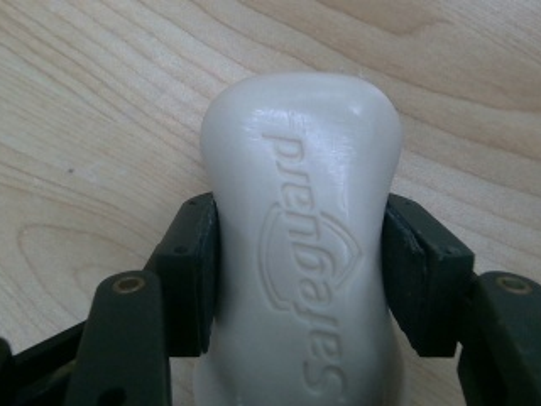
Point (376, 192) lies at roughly 83 mm from the camera.
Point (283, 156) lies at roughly 80 mm from the camera.
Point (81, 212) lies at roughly 112 mm from the camera.
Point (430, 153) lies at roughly 115 mm from the camera.
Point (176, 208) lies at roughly 112 mm from the camera.
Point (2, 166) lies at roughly 114 mm from the camera.
